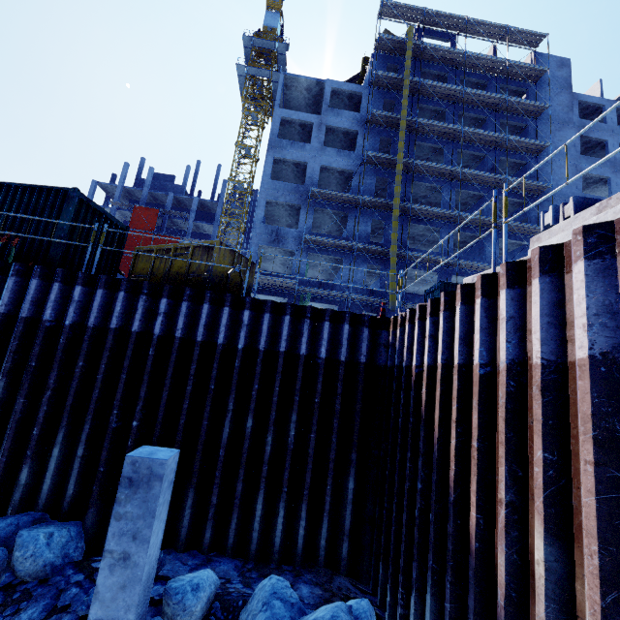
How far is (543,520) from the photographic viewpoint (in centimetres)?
283

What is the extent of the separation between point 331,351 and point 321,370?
0.58 m

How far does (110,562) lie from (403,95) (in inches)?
1259

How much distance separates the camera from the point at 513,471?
332 cm

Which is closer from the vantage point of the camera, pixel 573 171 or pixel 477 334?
pixel 477 334

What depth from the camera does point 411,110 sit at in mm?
27984

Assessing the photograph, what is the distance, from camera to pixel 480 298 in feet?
14.0

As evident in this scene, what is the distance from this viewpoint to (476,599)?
3.55 meters

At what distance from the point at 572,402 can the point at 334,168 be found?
27.1 metres

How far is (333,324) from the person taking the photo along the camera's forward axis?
310 inches

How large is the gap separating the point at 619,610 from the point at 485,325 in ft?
8.98

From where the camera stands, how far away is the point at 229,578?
591 cm

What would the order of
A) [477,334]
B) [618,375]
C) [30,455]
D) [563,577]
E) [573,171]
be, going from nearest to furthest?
1. [618,375]
2. [563,577]
3. [477,334]
4. [30,455]
5. [573,171]

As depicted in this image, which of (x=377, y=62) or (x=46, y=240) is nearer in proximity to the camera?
(x=46, y=240)

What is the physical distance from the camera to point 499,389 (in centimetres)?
364

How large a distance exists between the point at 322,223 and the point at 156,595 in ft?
90.1

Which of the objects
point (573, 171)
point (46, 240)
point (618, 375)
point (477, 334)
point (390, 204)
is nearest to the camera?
point (618, 375)

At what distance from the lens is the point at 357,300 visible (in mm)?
24188

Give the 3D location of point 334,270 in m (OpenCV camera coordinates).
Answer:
(2.37, -3.77, 29.75)

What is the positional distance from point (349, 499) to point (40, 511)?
6528mm

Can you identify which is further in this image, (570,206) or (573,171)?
(573,171)

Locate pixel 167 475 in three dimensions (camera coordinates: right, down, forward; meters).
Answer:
(-2.19, 2.53, 4.75)

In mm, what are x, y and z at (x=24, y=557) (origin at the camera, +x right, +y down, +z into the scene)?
(-5090, 4416, 5531)
